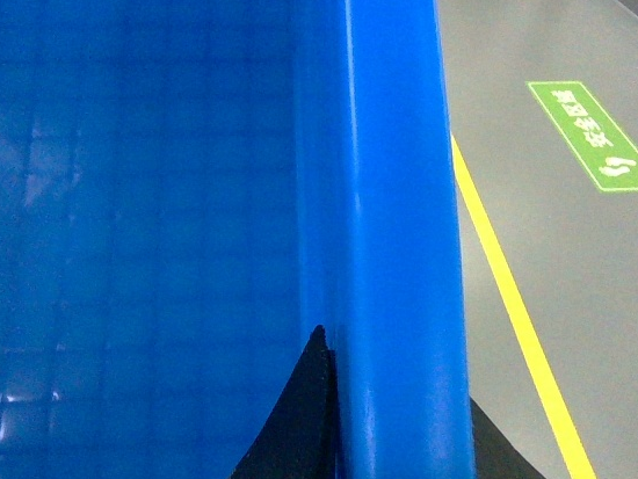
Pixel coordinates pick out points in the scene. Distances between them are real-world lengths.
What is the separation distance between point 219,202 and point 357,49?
16.9 centimetres

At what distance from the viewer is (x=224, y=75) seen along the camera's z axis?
247mm

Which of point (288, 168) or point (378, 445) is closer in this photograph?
point (378, 445)

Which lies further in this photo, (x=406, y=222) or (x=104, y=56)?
(x=104, y=56)

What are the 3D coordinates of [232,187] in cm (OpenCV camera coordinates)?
(-4.3, -2.6, 23.3)

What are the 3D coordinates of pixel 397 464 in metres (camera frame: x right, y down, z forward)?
(0.010, 0.030, 0.062)

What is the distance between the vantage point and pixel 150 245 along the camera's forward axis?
223 mm

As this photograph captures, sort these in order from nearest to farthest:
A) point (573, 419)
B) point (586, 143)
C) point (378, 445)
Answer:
point (378, 445)
point (573, 419)
point (586, 143)

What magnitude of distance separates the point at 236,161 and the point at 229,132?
0.055 ft

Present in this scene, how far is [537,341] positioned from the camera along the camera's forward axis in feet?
4.35

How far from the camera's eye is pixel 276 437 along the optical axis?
6.5 cm

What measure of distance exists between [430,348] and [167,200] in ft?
0.63

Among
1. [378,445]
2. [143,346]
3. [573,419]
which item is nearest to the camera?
[378,445]

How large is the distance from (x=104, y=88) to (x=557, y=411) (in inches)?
51.16

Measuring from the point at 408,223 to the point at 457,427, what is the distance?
0.092 ft

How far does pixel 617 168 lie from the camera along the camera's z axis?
72.14 inches

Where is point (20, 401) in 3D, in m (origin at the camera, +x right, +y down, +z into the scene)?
(-0.128, 0.070, 0.203)

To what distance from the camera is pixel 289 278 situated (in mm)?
221

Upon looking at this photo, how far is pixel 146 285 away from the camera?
218 mm

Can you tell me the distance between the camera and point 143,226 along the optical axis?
22.5cm

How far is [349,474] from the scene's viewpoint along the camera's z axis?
0.06m

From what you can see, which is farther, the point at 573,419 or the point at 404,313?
the point at 573,419

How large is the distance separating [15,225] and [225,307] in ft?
0.35
